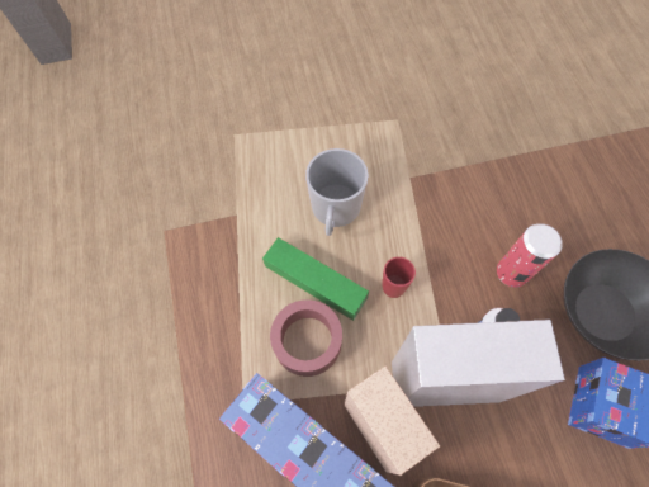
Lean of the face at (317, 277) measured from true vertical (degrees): 90°
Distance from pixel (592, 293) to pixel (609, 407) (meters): 0.203 meters
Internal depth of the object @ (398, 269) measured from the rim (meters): 0.065 meters
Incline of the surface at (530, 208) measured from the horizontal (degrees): 0°
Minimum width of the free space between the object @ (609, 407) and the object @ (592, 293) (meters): 0.015 meters
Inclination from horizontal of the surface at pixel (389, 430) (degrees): 0°
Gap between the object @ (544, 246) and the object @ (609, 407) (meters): 0.145 meters
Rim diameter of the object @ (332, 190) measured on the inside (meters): 0.090 meters
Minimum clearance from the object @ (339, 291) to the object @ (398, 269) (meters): 0.025 meters
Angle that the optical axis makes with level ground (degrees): 66°
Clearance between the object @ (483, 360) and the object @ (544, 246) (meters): 0.122 meters
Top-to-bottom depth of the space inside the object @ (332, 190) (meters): 0.096 meters
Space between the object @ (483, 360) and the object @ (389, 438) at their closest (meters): 0.007 meters
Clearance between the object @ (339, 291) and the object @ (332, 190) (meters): 0.044 meters
